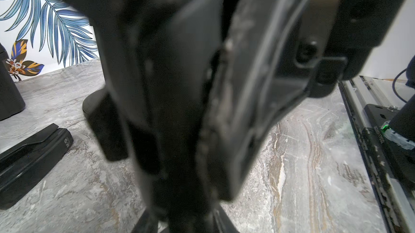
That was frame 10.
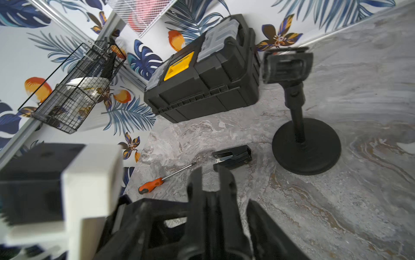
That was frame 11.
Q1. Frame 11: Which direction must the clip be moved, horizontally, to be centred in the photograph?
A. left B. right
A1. A

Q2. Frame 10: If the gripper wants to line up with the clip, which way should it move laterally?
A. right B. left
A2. B

